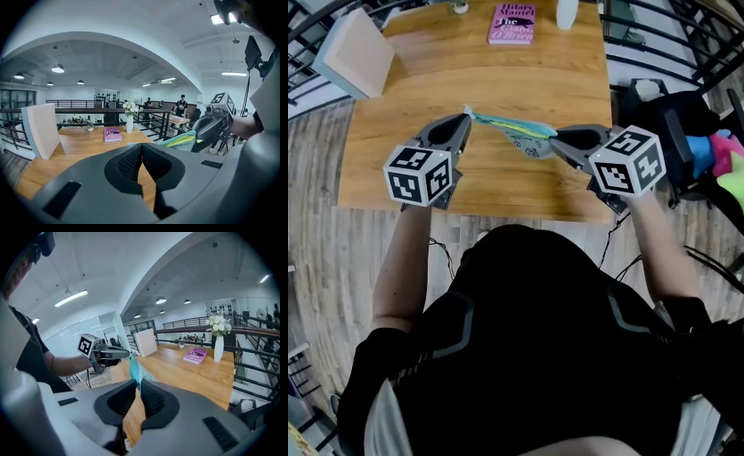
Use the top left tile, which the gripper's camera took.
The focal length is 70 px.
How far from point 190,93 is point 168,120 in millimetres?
3938

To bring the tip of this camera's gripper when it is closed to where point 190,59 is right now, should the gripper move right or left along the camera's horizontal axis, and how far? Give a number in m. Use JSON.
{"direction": "right", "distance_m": 2.138}

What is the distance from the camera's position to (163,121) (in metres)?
1.77

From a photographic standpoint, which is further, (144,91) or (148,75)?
(144,91)

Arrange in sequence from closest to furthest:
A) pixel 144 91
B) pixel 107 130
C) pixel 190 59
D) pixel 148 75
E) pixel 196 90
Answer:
pixel 107 130 → pixel 190 59 → pixel 196 90 → pixel 148 75 → pixel 144 91

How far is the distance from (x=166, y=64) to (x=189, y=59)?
184.5 centimetres

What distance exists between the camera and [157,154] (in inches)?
2.75

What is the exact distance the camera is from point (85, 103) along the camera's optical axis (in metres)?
4.57

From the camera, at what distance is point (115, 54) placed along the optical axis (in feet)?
8.08

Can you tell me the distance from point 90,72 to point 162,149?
603.8 cm

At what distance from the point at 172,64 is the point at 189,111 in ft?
13.09

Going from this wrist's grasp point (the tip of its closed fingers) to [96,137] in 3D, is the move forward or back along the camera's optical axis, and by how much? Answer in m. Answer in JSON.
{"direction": "forward", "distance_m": 0.432}

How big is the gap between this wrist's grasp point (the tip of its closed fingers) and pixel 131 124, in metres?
0.64

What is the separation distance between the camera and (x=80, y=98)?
4.22 meters

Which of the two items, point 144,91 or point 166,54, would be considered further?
point 144,91

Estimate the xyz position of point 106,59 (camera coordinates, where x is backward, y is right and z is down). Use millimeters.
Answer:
(-2755, -1854, -2815)

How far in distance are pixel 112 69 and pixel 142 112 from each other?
14.818 ft

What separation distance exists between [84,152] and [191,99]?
5472mm

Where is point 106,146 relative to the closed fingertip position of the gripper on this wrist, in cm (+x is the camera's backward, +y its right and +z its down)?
(-34.3, -27.8, 22.9)

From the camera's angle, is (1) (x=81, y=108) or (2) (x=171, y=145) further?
(1) (x=81, y=108)

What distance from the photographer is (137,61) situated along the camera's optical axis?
3.13 meters

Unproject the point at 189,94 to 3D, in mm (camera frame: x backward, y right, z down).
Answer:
(-4061, 3444, -1185)

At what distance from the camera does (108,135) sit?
57.1 centimetres

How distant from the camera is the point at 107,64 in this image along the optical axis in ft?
10.76

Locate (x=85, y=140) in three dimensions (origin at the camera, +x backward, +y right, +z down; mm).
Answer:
(-454, -490, 256)

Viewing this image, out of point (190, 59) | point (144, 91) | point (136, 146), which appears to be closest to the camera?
point (136, 146)

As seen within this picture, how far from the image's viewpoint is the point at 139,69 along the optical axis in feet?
12.90
